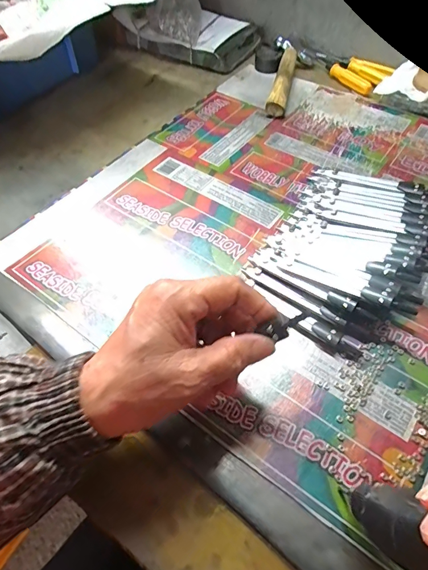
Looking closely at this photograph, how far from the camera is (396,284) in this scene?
29.3 cm

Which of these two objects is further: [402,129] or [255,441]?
[402,129]

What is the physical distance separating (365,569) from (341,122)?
0.452m

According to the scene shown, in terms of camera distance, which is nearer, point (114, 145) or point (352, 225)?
point (352, 225)

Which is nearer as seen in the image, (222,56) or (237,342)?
(237,342)

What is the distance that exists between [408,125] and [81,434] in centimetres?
49.3

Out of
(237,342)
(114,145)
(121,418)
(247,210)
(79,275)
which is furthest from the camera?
(114,145)

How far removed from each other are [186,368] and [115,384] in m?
0.036

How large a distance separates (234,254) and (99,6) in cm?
29.3

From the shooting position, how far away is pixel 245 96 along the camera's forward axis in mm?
514

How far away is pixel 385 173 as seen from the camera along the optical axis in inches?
16.21

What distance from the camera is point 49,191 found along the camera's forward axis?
400 mm

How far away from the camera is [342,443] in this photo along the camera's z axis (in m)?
0.252

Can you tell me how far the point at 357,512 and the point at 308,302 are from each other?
15.0 centimetres

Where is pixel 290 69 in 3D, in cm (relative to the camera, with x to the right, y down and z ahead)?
(10.3, -29.1, 50.8)

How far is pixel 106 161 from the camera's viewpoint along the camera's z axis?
17.02 inches

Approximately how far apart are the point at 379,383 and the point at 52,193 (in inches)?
14.19

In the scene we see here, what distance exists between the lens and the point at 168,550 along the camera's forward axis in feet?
0.723

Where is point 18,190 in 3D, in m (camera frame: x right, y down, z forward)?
(-0.214, -0.104, 0.411)

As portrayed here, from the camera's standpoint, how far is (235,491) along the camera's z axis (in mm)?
234

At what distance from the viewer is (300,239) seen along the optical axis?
340 millimetres

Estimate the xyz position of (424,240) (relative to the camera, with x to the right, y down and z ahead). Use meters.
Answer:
(0.176, -0.037, 0.314)

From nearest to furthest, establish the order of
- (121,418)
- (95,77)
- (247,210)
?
(121,418) → (247,210) → (95,77)
